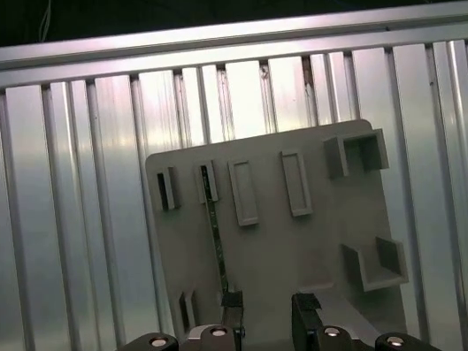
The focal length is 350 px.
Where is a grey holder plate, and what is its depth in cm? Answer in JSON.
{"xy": [298, 197], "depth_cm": 30.4}
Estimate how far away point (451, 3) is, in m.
0.330
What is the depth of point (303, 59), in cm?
32.8
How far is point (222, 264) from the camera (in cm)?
30.7
